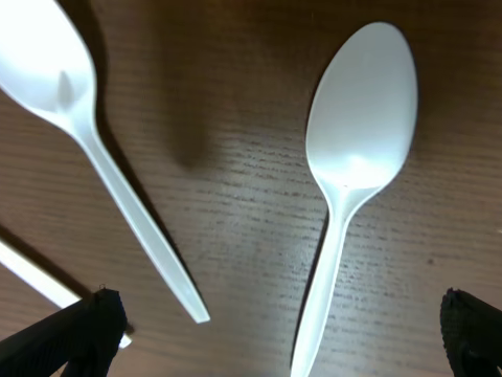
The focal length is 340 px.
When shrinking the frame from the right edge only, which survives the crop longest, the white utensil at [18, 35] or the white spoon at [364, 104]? the white utensil
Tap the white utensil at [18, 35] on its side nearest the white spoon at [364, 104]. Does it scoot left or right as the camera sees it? left
